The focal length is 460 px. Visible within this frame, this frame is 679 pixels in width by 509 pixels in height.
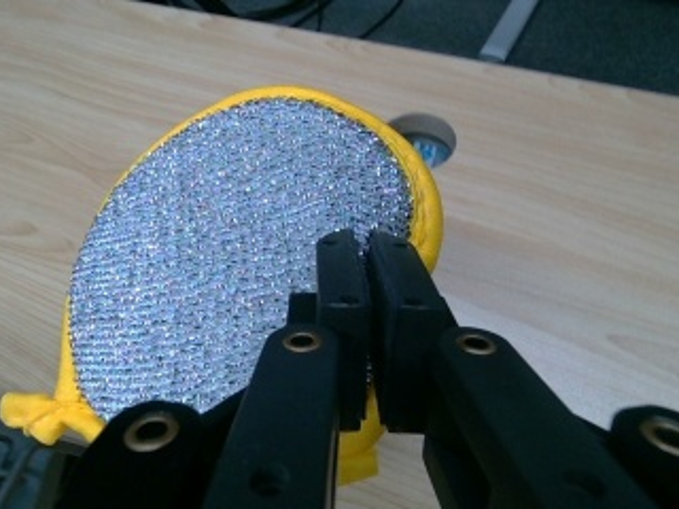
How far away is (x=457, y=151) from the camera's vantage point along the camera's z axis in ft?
0.95

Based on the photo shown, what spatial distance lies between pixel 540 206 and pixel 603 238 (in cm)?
3.6

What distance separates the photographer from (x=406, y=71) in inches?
13.12

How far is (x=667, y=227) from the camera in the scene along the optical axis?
0.25 m

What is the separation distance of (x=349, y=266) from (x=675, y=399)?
7.65 inches

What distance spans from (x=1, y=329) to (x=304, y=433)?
0.28 m

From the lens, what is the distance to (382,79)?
0.33 metres

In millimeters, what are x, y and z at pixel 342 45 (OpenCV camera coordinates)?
(2, -162, 356)

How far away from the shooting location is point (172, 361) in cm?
12.3

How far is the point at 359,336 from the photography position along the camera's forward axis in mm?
79

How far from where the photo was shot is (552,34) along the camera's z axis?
1.28 m

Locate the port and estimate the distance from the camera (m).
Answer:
(427,136), 0.315 m

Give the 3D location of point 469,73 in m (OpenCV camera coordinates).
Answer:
(0.091, -0.127, 0.325)

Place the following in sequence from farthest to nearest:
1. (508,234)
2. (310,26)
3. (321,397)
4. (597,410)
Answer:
(310,26)
(508,234)
(597,410)
(321,397)

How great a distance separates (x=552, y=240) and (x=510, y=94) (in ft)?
0.38

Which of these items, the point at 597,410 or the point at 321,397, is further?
the point at 597,410

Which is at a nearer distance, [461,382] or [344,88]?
[461,382]

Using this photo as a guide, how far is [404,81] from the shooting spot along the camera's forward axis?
0.33 meters
